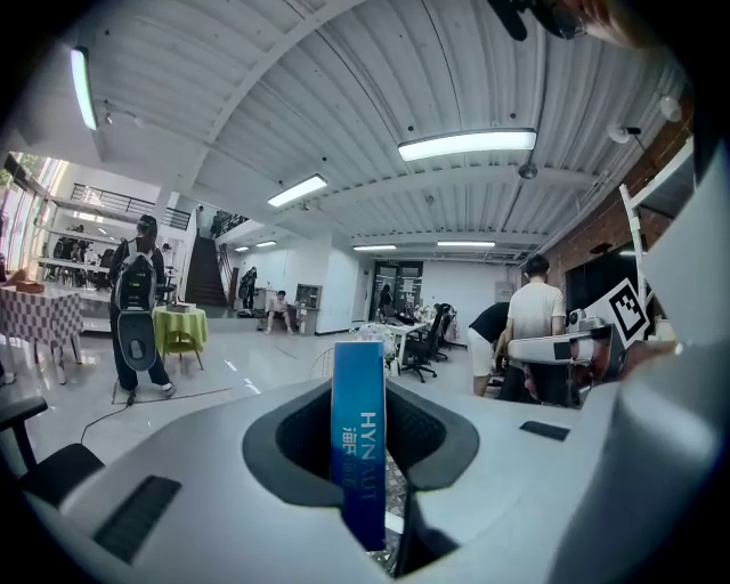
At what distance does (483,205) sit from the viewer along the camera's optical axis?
2.367 meters

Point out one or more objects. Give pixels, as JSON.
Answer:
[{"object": "bandage box", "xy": [359, 445]}]

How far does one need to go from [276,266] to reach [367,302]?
3090mm

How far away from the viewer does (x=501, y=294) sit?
172.10 inches

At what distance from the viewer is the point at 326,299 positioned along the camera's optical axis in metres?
4.449

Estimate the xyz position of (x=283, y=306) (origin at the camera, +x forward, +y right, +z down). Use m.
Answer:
(4.093, -1.936, 0.338)

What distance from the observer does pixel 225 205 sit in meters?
2.806

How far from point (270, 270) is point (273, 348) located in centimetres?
311.9

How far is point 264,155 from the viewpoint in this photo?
1807mm

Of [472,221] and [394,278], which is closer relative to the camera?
[472,221]

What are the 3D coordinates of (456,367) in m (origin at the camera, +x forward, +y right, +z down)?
(2.962, 1.889, 1.478)

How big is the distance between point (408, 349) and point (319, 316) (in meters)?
2.552

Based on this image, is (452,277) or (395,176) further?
(452,277)

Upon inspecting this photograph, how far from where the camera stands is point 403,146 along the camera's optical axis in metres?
1.235

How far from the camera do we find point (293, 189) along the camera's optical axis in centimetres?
203.3

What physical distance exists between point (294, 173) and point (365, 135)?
1.312 m

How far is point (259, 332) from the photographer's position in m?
3.610
